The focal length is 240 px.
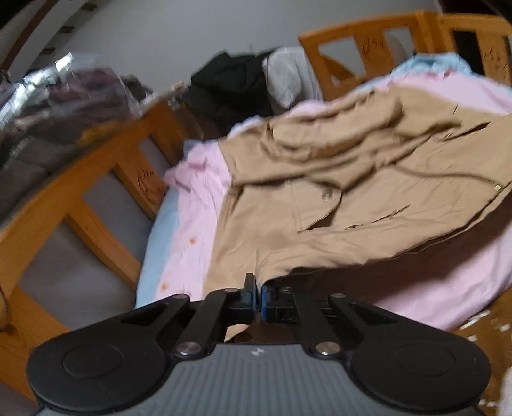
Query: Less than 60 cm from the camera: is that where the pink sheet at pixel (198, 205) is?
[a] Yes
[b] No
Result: [a]
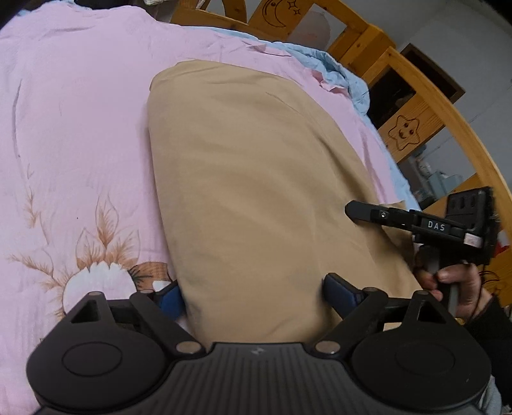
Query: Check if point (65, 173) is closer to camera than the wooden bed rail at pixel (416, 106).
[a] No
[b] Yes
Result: [b]
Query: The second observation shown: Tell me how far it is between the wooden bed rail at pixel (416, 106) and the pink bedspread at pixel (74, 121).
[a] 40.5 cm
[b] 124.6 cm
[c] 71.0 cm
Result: [c]
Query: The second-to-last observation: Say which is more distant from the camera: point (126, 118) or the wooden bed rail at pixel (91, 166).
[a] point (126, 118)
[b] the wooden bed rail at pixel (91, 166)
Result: [a]
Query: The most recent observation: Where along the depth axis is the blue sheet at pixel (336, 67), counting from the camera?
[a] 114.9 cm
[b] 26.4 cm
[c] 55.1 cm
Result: [c]
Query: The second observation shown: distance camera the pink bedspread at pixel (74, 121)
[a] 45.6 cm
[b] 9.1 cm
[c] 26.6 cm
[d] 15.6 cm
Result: [d]
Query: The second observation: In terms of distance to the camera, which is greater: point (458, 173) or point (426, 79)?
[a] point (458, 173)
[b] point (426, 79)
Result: [a]
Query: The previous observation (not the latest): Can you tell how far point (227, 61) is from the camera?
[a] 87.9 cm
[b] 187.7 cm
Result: [a]
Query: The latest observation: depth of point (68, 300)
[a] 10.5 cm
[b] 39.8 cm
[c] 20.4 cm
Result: [a]
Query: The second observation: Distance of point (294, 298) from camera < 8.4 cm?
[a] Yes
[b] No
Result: [b]
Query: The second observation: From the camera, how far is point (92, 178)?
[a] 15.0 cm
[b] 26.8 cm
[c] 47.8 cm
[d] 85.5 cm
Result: [a]
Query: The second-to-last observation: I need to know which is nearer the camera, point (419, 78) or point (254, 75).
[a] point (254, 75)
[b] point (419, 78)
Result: [b]
